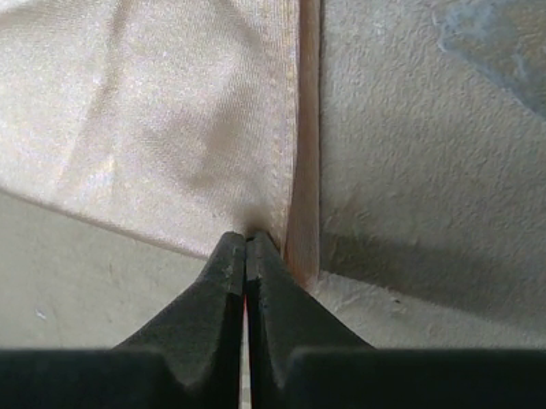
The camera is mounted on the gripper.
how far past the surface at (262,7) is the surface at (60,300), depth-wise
roughly 126 millimetres
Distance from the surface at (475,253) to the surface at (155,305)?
roughly 114 millimetres
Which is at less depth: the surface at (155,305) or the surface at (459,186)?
the surface at (459,186)
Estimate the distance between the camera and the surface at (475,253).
roughly 123 millimetres
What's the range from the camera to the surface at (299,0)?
roughly 105 millimetres
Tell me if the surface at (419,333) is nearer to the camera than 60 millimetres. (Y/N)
N
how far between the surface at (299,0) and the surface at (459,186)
roughly 46 millimetres
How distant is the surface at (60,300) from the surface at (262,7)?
roughly 168 millimetres
